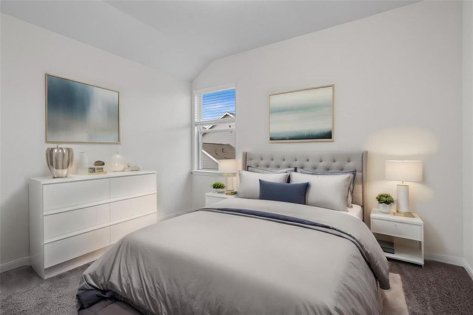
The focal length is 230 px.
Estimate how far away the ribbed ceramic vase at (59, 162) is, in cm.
240.8
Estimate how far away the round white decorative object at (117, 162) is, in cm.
310.7
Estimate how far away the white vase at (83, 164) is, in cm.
283.4
